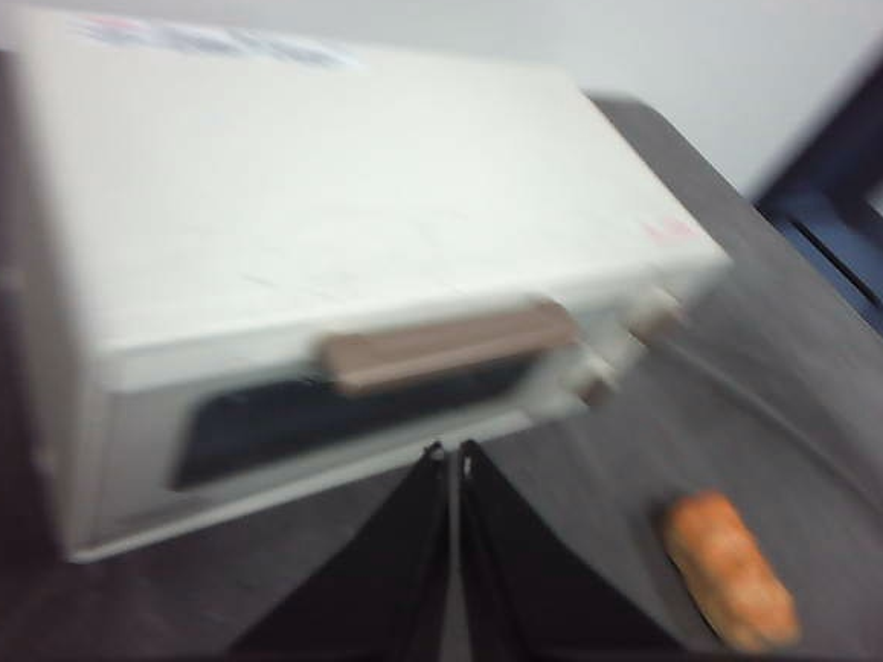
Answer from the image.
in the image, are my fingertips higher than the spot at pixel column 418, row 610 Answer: Yes.
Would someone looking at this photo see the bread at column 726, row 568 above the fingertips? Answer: No.
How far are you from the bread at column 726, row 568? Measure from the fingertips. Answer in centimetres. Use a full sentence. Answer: From the fingertips, the distance to the bread at column 726, row 568 comes to 44.4 centimetres.
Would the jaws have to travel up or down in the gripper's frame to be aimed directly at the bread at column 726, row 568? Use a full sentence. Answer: In the gripper's own frame, pointing straight at the bread at column 726, row 568 requires the gripper to move down.
